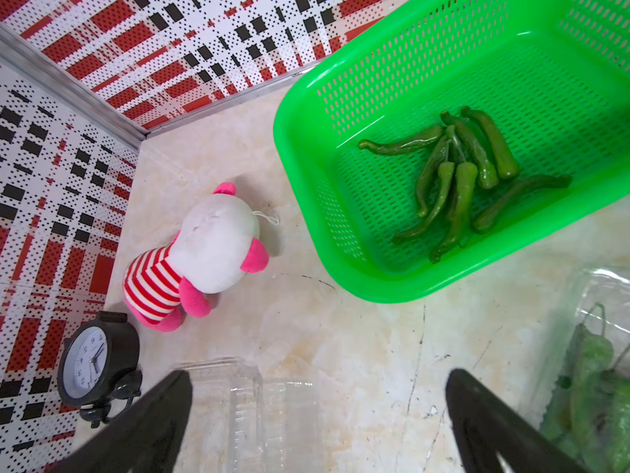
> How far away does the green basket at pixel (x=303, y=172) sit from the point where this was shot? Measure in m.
0.280 m.
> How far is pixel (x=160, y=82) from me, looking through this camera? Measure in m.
0.513 m.
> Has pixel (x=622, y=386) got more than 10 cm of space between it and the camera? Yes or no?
Yes.
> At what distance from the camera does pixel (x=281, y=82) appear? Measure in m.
0.498 m.
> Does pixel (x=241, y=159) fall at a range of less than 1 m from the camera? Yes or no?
Yes.
